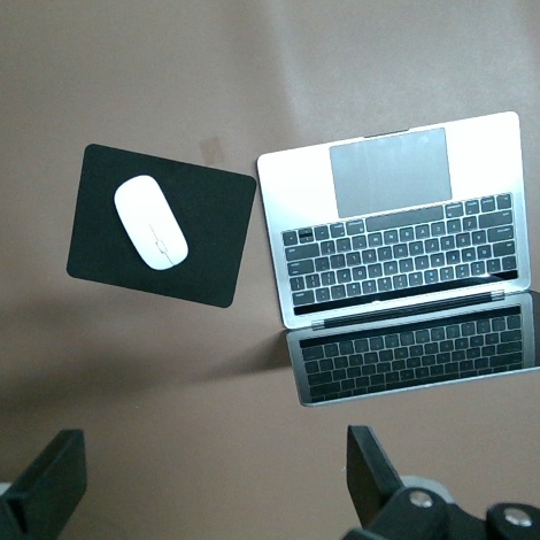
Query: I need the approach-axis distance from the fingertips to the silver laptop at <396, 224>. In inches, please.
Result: 14.4 inches forward.
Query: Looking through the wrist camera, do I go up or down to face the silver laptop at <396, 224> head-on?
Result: Up.
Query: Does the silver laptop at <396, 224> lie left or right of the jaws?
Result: Pretty sure it's right.
